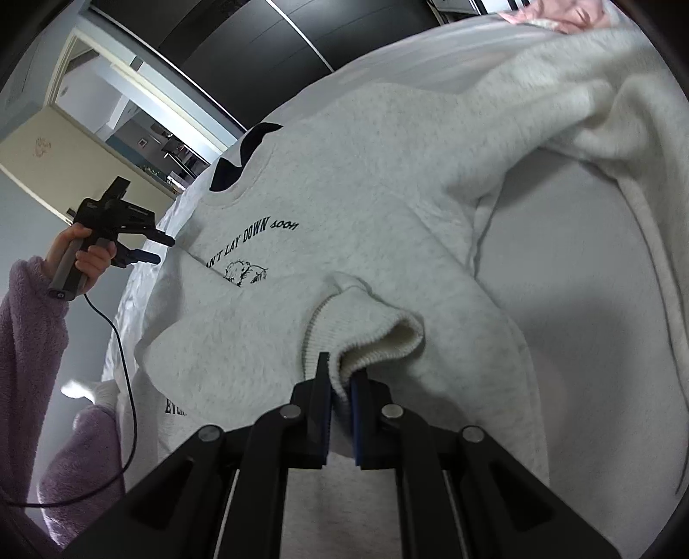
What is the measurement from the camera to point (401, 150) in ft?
0.595

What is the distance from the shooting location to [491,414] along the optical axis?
0.090 meters

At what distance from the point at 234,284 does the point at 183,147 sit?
4.219 m

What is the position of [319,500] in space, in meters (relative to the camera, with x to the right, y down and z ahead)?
(-0.012, 0.120, 0.116)

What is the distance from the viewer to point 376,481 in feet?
0.360

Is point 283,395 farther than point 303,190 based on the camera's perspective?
No

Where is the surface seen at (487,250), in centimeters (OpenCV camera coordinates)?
(8.4, -2.3, 13.4)

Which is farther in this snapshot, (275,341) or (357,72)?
(357,72)

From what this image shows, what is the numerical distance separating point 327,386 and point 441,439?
0.150ft

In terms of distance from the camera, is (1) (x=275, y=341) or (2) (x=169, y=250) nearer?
(1) (x=275, y=341)

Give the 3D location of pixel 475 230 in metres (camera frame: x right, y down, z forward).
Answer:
(0.077, -0.034, 0.135)

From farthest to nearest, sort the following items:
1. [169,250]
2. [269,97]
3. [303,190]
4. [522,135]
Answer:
[269,97] → [169,250] → [303,190] → [522,135]

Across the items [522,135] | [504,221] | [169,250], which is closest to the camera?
[522,135]

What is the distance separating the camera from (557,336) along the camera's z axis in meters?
0.095

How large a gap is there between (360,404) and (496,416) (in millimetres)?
60

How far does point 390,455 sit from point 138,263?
3.959 feet

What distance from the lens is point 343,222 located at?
0.637ft

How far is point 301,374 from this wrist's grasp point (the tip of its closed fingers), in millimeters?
23

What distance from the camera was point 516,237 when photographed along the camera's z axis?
12.6 centimetres

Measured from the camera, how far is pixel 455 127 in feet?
0.569

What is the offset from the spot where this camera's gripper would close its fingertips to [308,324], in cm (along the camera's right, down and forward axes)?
(-1.8, -1.9, 0.6)

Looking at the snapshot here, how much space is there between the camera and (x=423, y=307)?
0.416 ft

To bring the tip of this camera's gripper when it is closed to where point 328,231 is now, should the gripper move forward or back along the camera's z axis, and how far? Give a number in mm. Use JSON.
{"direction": "forward", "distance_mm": 70}

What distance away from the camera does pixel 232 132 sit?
4.705 feet

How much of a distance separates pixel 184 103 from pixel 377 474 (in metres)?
1.954

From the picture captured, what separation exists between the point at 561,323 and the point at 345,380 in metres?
0.108

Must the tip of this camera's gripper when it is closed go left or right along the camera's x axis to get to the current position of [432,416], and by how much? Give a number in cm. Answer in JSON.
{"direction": "right", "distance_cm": 4.1}
